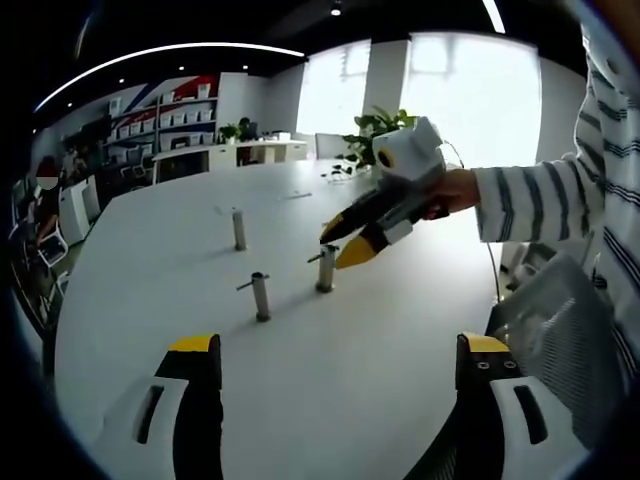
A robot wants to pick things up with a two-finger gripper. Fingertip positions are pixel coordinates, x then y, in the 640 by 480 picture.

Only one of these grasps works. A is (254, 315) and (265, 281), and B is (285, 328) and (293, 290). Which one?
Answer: A

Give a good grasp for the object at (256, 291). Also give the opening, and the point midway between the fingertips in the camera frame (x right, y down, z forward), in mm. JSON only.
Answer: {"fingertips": [[233, 296], [289, 297]], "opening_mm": 64, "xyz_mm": [-81, 58, 218]}

